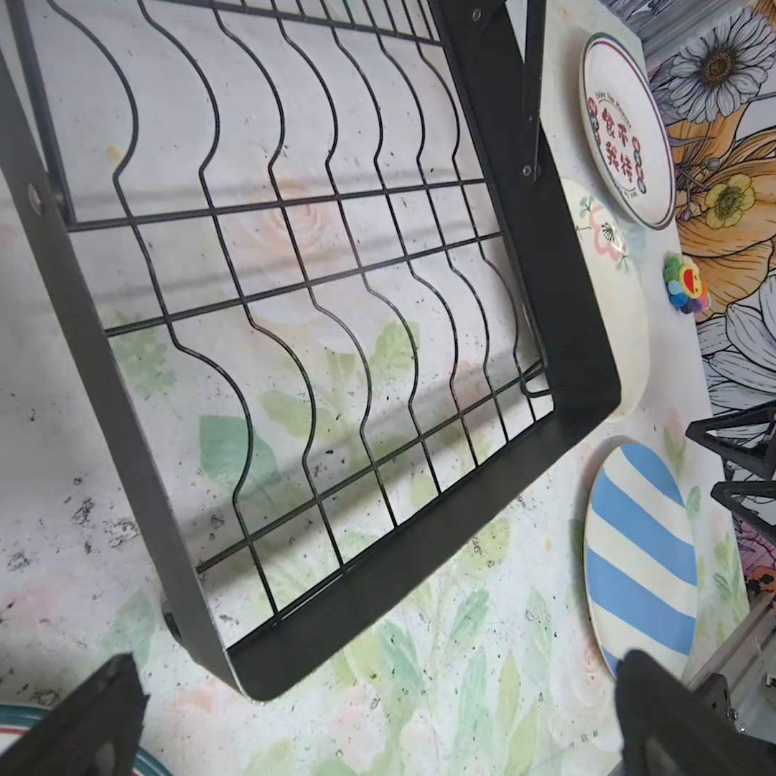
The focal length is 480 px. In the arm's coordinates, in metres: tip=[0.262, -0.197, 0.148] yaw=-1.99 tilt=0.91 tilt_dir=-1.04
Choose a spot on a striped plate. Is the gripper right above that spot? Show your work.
Striped plate: pixel (642, 561)
Going straight down, the gripper lands at: (179, 605)
Gap right in the picture ≈ 0.408 m
Gap up in the picture ≈ 0.001 m
Picture right, in the arm's axes = (cos(yaw), sin(yaw)) = (cos(-1.99), sin(-1.99)) = (-0.407, -0.913)
Picture up, in the arm's axes = (-sin(yaw), cos(yaw)) = (0.913, -0.407)
Move = gap right * picture right + gap up * picture up = 0.408 * (-0.407, -0.913) + 0.001 * (0.913, -0.407) = (-0.165, -0.373) m
Goal = tip + move = (0.262, -0.197) + (-0.165, -0.373) = (0.097, -0.570) m
Distance to move = sqrt((-0.165)^2 + (-0.373)^2) = 0.408 m
Lined up (within 0.02 m)? 0.408 >= 0.02, so no
